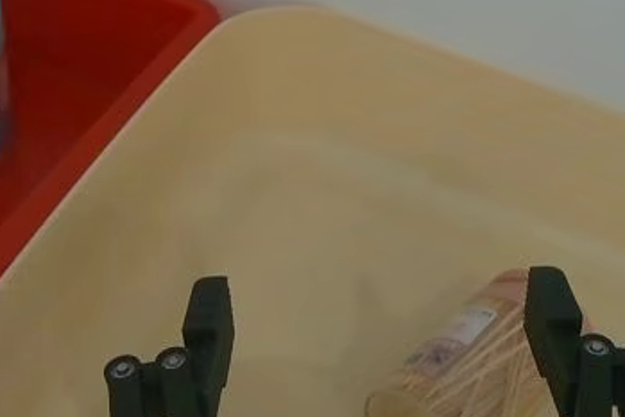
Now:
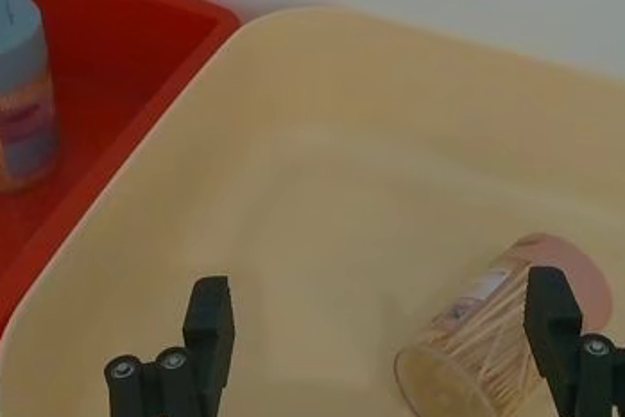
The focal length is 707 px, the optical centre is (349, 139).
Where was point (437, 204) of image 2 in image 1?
[416, 223]
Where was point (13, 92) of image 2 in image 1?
out of view
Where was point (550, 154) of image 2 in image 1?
[537, 177]
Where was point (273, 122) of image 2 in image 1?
[247, 124]
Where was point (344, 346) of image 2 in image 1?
[313, 373]
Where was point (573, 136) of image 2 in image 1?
[563, 161]
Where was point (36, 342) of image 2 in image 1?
out of view
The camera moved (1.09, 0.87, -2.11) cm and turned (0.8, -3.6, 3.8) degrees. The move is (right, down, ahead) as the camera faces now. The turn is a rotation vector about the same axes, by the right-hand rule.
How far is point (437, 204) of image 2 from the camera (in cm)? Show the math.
Match in image 1: (416, 223)
Lens distortion: small
With the camera's turn undone = (416, 223) rotated by (-0.8, 3.6, -3.8) degrees = (467, 228)
Shift in x = 467 − 437 = 30 px
Pixels from centre = 467 − 349 = 118 px
Depth = (focal length × move right − pixels from centre × move ahead) ÷ shift = (707 × 1.09 − 118 × (-2.11)) ÷ 30 = (770.63 − (-248.98)) ÷ 30 = 1019.61 ÷ 30 = 34.0 cm
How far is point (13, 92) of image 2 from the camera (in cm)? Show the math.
Match in image 1: out of view, so can't triangulate
Depth by eye ≈ 27.3 cm
